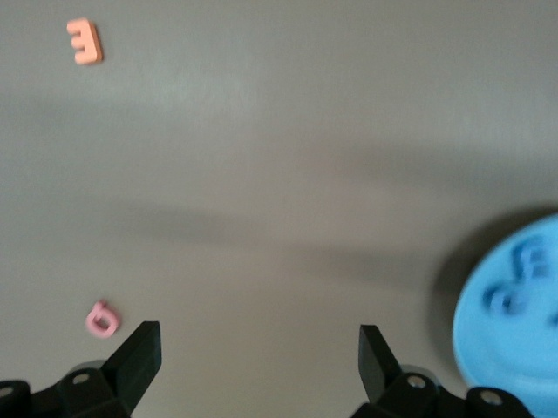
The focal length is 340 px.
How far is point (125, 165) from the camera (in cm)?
30.9
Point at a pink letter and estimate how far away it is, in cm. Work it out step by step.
Location: (102, 320)
Opposite edges: (92, 310), (113, 332)
Span in the image = sqrt((113 - 92)**2 + (332 - 310)**2) = 30 px
Physical span ~ 3.1 cm
Depth = focal length * physical span / span in the image = 340 * 3.1 / 30 = 35.1 cm
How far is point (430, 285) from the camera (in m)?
0.309
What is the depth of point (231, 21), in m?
0.269
